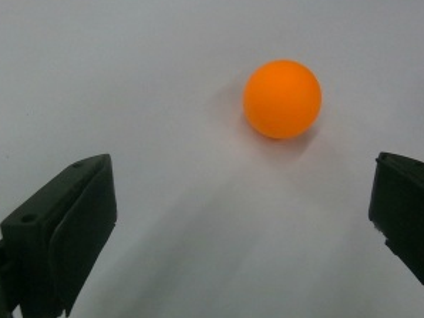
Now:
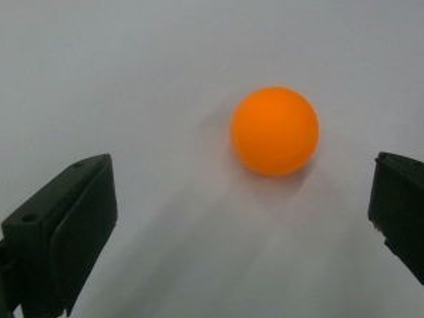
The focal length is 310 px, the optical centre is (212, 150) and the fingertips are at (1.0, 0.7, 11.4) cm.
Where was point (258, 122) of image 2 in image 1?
[269, 90]
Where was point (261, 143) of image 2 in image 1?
[271, 108]
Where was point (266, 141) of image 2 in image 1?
[276, 106]
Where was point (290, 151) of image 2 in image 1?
[297, 116]
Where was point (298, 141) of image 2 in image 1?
[304, 107]
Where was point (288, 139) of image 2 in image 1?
[295, 103]
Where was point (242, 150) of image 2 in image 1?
[254, 116]
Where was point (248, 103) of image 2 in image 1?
[260, 74]
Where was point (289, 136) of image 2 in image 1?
[297, 100]
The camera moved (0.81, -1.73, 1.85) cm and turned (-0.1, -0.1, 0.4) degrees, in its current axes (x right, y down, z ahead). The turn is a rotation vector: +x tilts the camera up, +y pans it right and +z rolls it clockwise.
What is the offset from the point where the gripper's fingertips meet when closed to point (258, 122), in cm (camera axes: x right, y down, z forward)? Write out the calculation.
In image 1: (269, 90)
Lens distortion: small
Without the rotation = (269, 90) rotated by (0.1, 0.1, -0.4) degrees = (269, 89)
Disparity in y = 89 − 122 = -33 px
Pixels from centre = 89 − 150 = -61 px
Depth = (focal length × move down − pixels from centre × move ahead) ÷ disparity = (310 × (-1.73) − (-61) × 1.85) ÷ (-33) = (-536.3 − (-112.85)) ÷ (-33) = -423.45 ÷ (-33) = 12.8 cm
Right of the camera = (x − centre x) × depth ÷ focal length = (258 − 212) × 12.8 ÷ 310 = 1.9 cm
Down from the camera = (y − centre y) × depth ÷ focal length = (122 − 150) × 12.8 ÷ 310 = -1.2 cm
From the fingertips = (right, down, depth) − fingertips = (1.9, -1.2, 12.8) − (1.0, 0.7, 11.4) = (0.9, -1.9, 1.4) cm
Between the fingers? no
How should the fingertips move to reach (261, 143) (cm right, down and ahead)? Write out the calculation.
In image 1: (271, 108)
Lens distortion: small
Without the rotation = (271, 108) rotated by (0.1, 0.1, -0.4) degrees = (271, 107)
Disparity in y = 107 − 143 = -36 px
Pixels from centre = 107 − 150 = -43 px
Depth = (focal length × move down − pixels from centre × move ahead) ÷ disparity = (310 × (-1.73) − (-43) × 1.85) ÷ (-36) = (-536.3 − (-79.55)) ÷ (-36) = -456.75 ÷ (-36) = 12.7 cm
Right of the camera = (x − centre x) × depth ÷ focal length = (261 − 212) × 12.7 ÷ 310 = 2.0 cm
Down from the camera = (y − centre y) × depth ÷ focal length = (143 − 150) × 12.7 ÷ 310 = -0.3 cm
From the fingertips = (right, down, depth) − fingertips = (2.0, -0.3, 12.7) − (1.0, 0.7, 11.4) = (1.0, -1.0, 1.3) cm
Between the fingers? no
